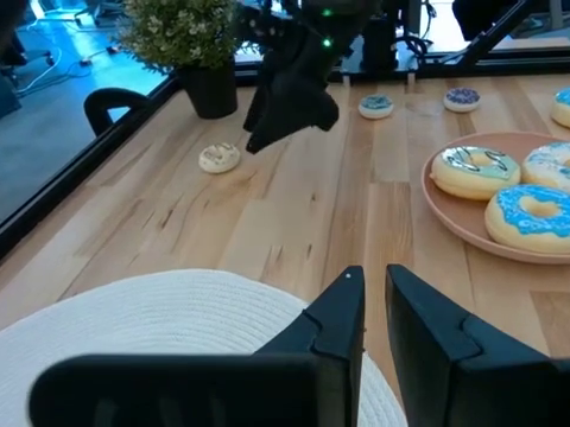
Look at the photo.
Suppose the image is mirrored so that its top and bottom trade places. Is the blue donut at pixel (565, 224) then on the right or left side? right
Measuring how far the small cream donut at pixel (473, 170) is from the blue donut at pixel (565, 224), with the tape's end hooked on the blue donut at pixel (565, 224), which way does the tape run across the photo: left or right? left
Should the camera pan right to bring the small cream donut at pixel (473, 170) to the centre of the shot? yes
